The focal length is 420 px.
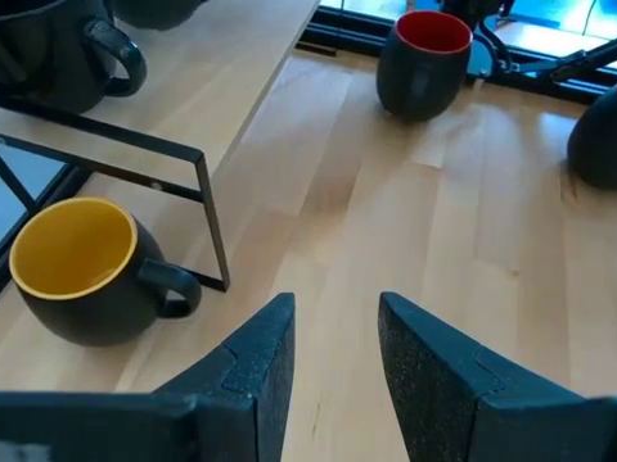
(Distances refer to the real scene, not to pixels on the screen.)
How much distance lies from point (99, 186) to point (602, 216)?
1.870 feet

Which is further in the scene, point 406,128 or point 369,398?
point 406,128

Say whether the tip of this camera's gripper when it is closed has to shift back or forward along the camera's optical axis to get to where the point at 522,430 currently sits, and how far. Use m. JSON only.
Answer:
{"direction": "back", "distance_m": 0.060}

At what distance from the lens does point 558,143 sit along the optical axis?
21.47 inches

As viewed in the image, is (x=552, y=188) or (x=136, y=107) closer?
(x=136, y=107)

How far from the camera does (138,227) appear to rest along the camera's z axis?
0.305 meters

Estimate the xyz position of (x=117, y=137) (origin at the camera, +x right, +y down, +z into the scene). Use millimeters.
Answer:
(-120, -58, 257)

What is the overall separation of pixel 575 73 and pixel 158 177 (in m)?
0.571

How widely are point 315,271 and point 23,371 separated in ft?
0.885

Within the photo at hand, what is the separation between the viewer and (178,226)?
43.4cm

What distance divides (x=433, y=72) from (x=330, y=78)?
16.7cm

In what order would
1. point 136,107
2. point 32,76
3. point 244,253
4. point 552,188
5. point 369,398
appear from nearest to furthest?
point 32,76 < point 136,107 < point 369,398 < point 244,253 < point 552,188

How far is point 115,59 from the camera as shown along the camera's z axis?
29.7 cm

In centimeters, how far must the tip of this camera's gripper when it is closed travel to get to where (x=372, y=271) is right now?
31.5

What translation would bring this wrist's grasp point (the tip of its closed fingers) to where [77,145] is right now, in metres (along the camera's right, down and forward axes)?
(-0.170, -0.080, 0.178)

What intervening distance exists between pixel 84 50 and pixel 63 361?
25.2 centimetres

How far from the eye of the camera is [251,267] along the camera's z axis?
41.2 centimetres

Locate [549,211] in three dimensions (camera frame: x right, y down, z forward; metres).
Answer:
(0.275, -0.023, 0.480)

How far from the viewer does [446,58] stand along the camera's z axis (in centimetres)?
45.4

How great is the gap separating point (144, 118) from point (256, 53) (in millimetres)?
119

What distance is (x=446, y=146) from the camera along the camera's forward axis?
52.7cm

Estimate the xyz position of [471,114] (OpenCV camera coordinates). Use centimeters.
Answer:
(21.8, -15.6, 56.5)

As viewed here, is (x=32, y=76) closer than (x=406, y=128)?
Yes

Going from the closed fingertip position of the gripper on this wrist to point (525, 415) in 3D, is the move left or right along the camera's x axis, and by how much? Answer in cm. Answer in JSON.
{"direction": "right", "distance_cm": 1.8}

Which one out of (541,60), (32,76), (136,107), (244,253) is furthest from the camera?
(541,60)

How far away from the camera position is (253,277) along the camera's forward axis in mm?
405

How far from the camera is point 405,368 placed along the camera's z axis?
0.280 ft
